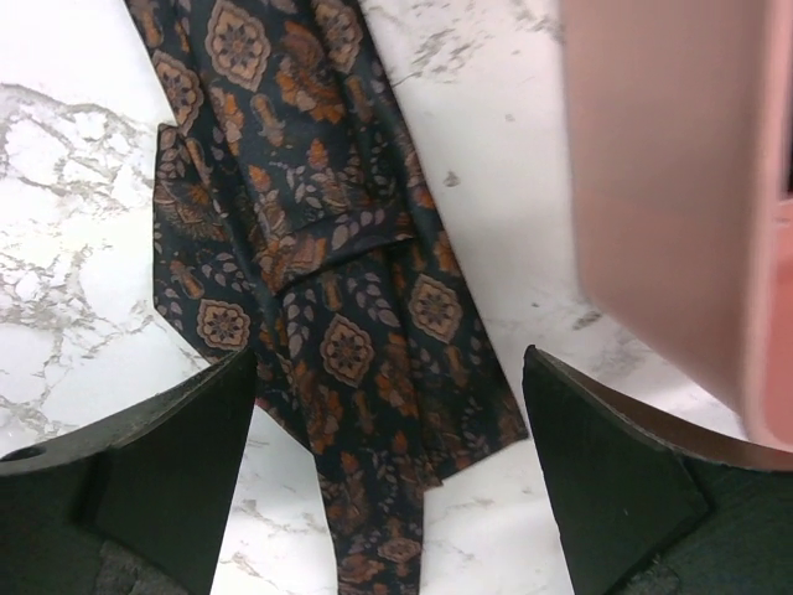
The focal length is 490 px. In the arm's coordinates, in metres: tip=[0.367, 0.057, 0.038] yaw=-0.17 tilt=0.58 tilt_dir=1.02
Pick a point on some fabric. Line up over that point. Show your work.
Fabric: pixel (304, 251)
Where the gripper would land: (387, 366)
Offset right in the image ~ -0.023 m
Offset up in the image ~ 0.038 m
Image right, in the arm's axes = (cos(yaw), sin(yaw)) = (cos(-0.17), sin(-0.17)) = (0.986, -0.169)
Image up, in the arm's axes = (-sin(yaw), cos(yaw)) = (0.169, 0.986)
Move = offset right * image right + offset up * image up = -0.023 * (0.986, -0.169) + 0.038 * (0.169, 0.986) = (-0.016, 0.041) m
New position = tip + move = (0.367, 0.057) + (-0.016, 0.041) = (0.351, 0.098) m
Distance to move = sqrt((-0.016)**2 + 0.041**2) = 0.044 m
Already lined up (within 0.02 m)? 0.044 >= 0.02, so no
